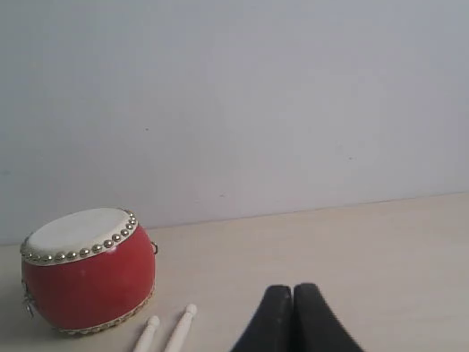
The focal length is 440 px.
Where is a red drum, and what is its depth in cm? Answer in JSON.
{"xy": [88, 263], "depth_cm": 45.7}
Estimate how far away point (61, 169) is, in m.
0.68
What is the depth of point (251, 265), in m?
0.57
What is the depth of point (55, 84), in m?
0.62
